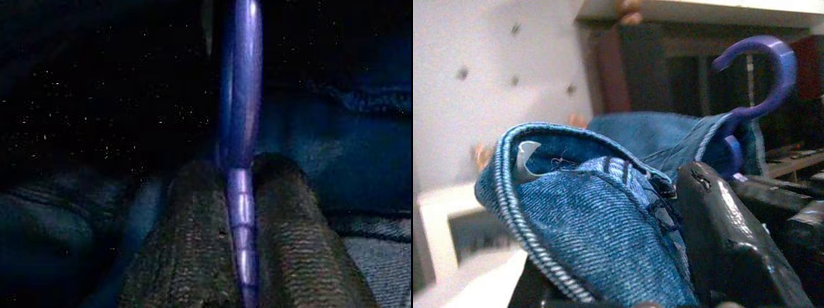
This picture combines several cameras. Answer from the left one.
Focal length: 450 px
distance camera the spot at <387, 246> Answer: Roughly 4.5 inches from the viewpoint.
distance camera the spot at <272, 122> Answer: Roughly 5.4 inches from the viewpoint.
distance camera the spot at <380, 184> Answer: Roughly 4.8 inches from the viewpoint.
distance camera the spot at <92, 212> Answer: Roughly 5.7 inches from the viewpoint.
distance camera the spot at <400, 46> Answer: Roughly 4.6 inches from the viewpoint.
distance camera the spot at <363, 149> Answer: Roughly 4.9 inches from the viewpoint.
